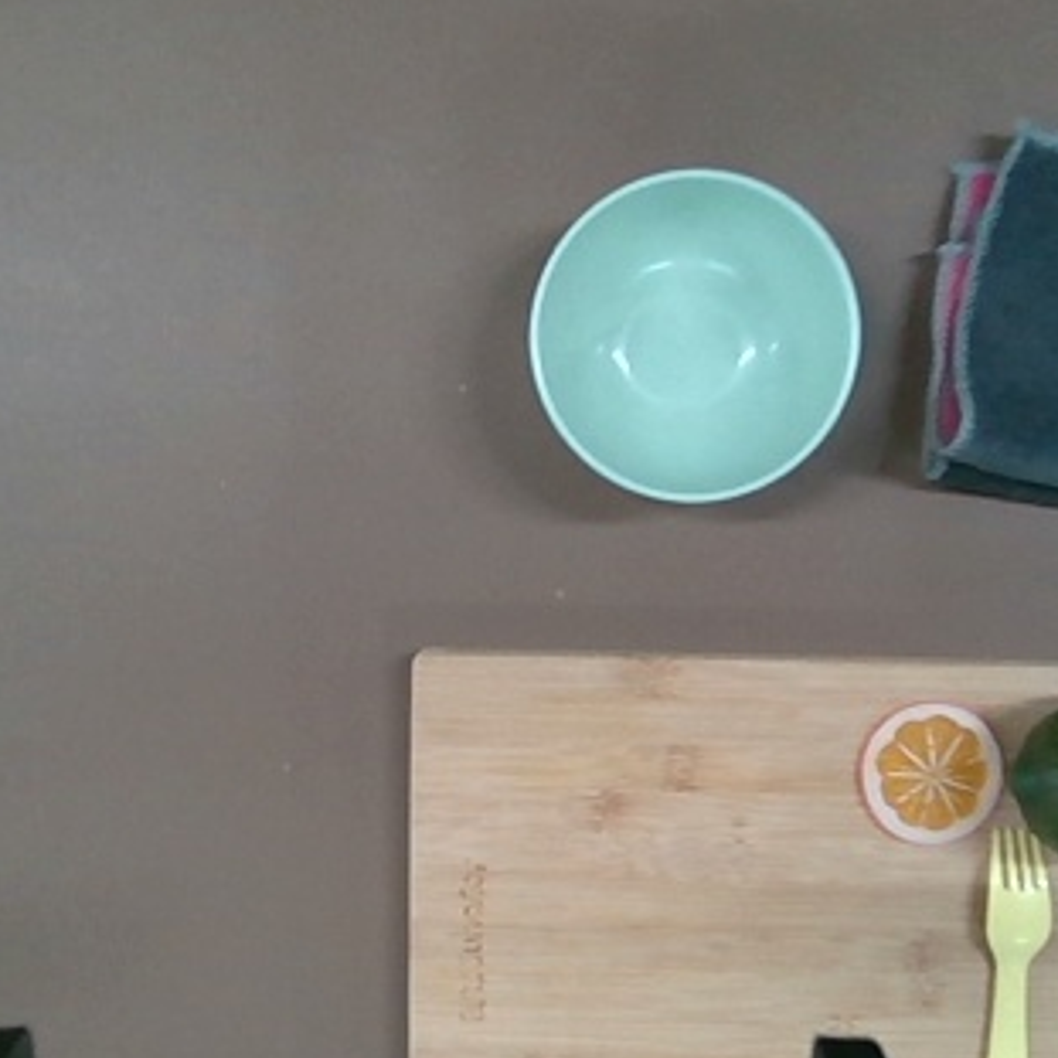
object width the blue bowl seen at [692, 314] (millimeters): 121
